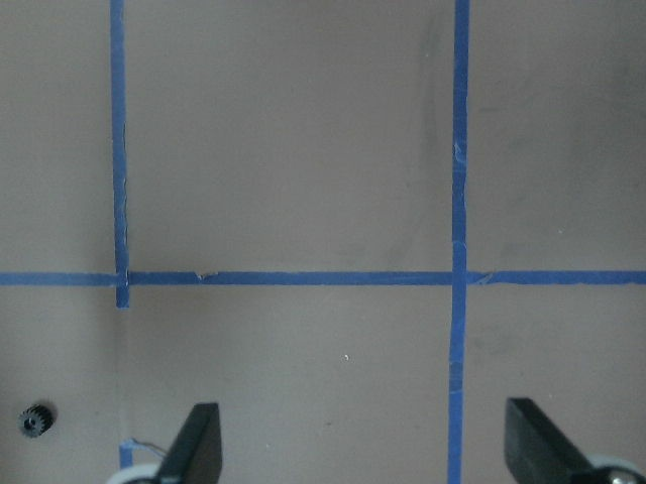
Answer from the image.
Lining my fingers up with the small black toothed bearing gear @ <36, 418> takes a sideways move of 0.226 metres left.
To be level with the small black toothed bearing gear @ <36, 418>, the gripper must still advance 0.175 metres.
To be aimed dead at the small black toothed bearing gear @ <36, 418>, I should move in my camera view down.
